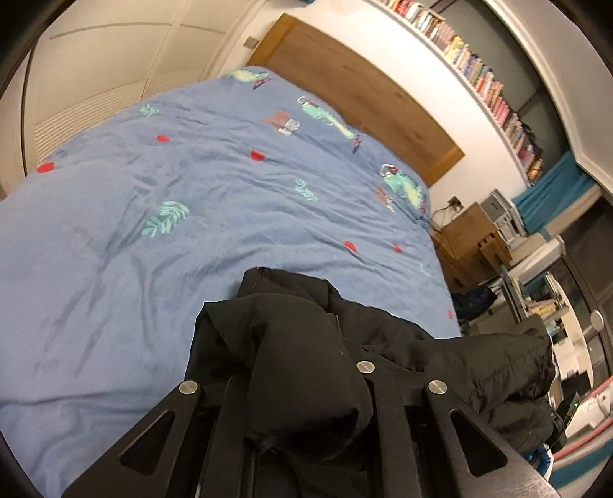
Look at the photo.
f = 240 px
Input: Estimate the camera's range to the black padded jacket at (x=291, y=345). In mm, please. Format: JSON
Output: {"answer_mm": 74}
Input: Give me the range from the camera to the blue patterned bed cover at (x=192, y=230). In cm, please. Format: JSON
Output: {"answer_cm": 34.3}
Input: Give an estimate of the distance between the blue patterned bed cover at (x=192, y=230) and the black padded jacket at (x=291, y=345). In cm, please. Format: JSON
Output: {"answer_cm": 33.5}
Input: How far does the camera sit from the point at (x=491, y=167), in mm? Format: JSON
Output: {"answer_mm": 1358}
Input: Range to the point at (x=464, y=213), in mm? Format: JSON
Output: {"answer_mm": 1674}
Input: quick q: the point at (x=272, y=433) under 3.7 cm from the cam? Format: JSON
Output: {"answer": false}
